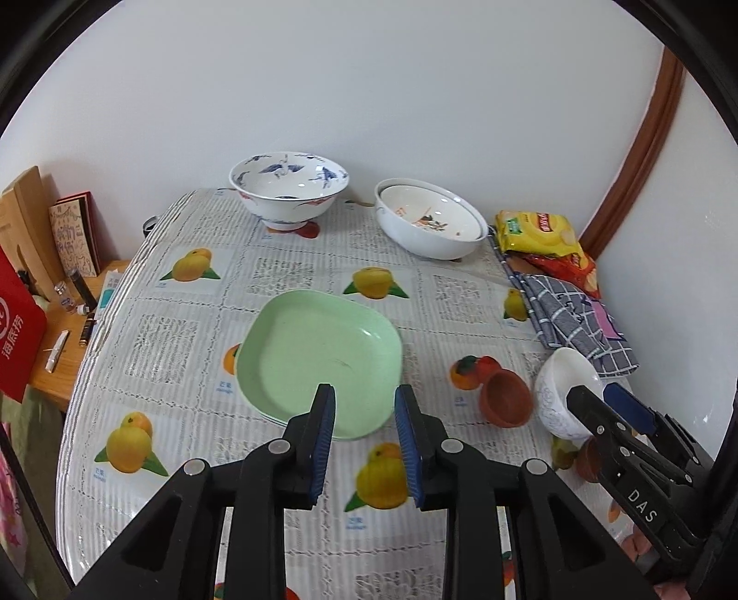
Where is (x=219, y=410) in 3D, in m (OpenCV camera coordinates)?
(-0.133, 0.082, 0.228)

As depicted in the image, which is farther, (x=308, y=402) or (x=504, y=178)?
(x=504, y=178)

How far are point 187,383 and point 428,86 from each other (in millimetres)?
554

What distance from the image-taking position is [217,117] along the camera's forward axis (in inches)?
13.90

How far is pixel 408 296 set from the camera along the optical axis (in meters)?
0.371

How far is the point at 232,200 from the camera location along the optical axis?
0.432 m

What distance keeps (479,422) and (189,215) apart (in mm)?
520

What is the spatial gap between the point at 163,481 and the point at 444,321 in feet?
1.198

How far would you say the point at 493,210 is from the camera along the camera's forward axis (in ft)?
1.810

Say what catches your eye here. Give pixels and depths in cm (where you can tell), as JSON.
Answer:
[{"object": "small brown bowl", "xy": [505, 404], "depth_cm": 28.3}, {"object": "blue-patterned bowl", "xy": [288, 192], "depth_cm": 43.9}, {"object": "small white bowl", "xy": [562, 390]}]

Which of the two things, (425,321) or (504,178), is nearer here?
(425,321)

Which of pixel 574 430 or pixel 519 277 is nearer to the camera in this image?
pixel 574 430

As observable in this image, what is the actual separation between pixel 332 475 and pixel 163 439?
16.0 centimetres

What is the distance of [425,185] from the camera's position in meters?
0.484

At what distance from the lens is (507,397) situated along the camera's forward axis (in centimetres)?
28.7

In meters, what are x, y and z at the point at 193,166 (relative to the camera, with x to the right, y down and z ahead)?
(-0.327, -0.296, 0.412)

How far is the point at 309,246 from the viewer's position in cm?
39.3

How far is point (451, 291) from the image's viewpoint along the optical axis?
396 millimetres
